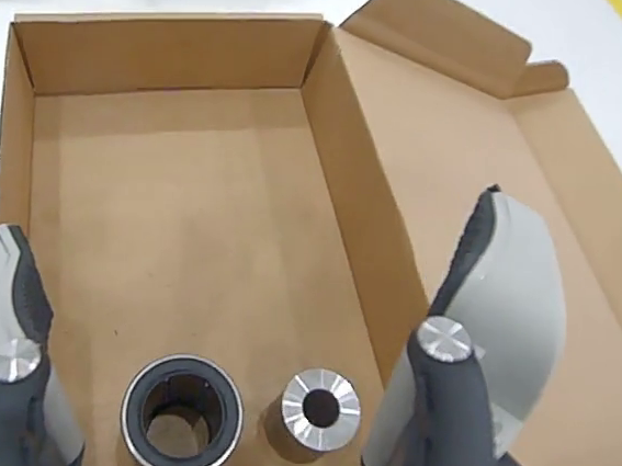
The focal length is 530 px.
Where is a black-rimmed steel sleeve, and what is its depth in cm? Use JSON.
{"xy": [182, 415], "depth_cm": 27.5}
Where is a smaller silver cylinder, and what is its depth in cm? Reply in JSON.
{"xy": [317, 409], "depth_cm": 25.9}
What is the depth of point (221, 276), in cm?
33.2
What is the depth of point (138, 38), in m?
0.356
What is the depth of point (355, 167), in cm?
34.0
